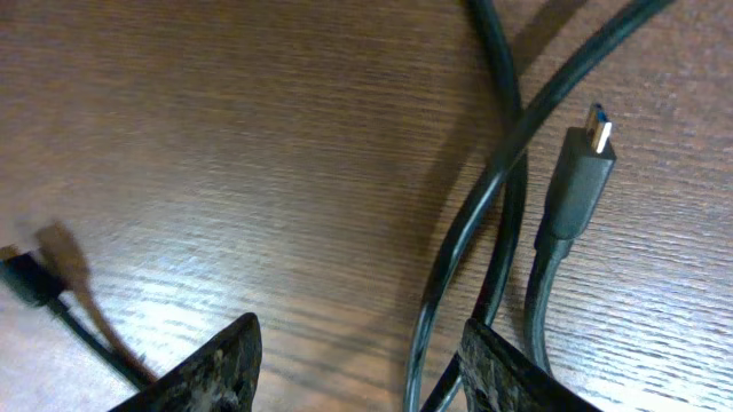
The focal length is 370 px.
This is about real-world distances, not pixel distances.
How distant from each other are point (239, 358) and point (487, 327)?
0.181ft

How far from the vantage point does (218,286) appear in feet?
0.472

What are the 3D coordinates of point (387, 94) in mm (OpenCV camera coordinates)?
(7, -33, 113)

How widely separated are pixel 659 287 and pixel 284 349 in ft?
0.408

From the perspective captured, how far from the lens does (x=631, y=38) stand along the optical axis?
0.310 ft

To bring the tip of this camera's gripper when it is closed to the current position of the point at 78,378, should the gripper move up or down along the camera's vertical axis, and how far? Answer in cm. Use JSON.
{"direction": "down", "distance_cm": 4.8}

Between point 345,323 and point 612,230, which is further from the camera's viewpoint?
point 345,323

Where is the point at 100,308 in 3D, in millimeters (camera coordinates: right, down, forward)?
(-116, 46, 163)

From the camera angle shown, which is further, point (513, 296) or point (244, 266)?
point (244, 266)

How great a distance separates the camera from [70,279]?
0.537 feet

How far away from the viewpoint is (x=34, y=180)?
157 mm

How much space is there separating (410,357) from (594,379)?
0.187 feet

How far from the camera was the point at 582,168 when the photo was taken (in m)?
0.071

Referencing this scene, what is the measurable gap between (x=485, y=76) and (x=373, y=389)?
113 millimetres

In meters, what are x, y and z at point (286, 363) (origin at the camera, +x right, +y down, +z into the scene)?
(-0.029, 0.061, 0.143)

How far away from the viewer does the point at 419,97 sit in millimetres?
111

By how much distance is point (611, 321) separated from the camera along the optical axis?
110 millimetres

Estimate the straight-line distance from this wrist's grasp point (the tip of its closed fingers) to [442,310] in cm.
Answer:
3.8

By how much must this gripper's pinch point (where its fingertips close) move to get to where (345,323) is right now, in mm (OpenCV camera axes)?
(-6, 8, 38)

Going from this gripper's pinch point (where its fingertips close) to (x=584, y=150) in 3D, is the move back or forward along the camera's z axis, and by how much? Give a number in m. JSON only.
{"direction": "back", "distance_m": 0.025}

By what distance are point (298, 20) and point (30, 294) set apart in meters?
0.160

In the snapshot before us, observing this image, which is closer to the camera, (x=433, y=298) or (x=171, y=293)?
(x=433, y=298)

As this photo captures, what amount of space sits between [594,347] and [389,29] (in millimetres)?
114

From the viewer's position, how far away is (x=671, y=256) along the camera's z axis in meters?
0.102

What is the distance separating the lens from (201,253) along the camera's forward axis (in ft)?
0.468
